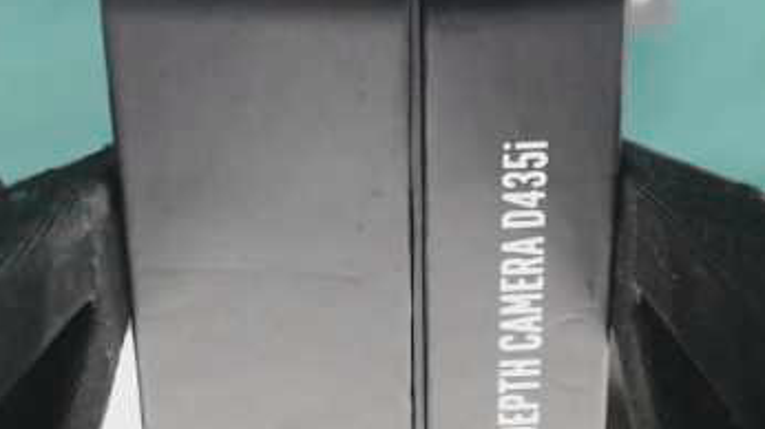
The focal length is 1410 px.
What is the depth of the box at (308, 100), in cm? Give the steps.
True size ≈ 5.3 cm
Endpoints: (113, 100), (620, 100)
Size in pixels = 620 − 113 = 507 px
Distance from the camera = focal length × true size / size in pixels = 1410 × 5.3 / 507 = 14.7 cm
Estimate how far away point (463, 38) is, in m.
0.145
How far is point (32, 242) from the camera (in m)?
0.127
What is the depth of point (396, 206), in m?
0.152
